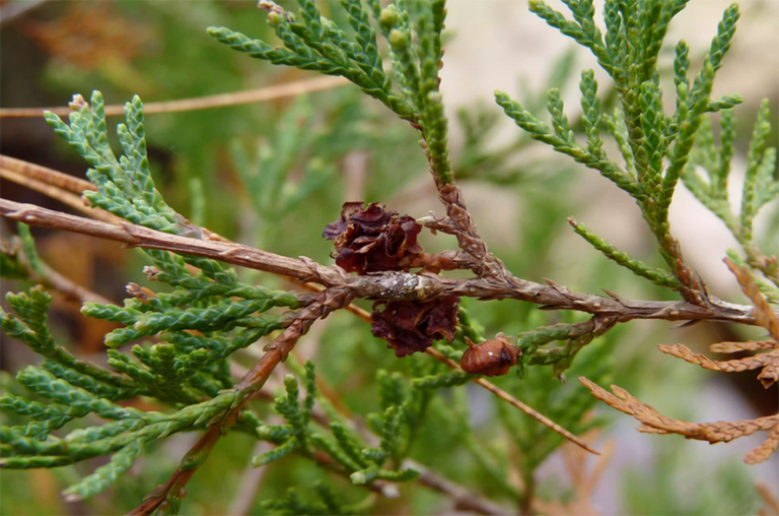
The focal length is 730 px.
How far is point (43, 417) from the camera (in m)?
0.07
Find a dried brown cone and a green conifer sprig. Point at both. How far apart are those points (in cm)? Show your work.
Dried brown cone: pixel (373, 239), depth ≈ 6.7 cm
Green conifer sprig: pixel (626, 259), depth ≈ 7.2 cm
Gap in the image plane ≈ 2.5 cm
Depth gap = 7.2 - 6.7 = 0.5 cm
Total distance = √(gap in the image plane² + depth gap²) = √(2.5² + 0.5²) = 2.5 cm
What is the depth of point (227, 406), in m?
0.07
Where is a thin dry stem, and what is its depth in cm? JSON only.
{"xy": [481, 383], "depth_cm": 8.2}
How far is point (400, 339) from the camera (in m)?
0.07
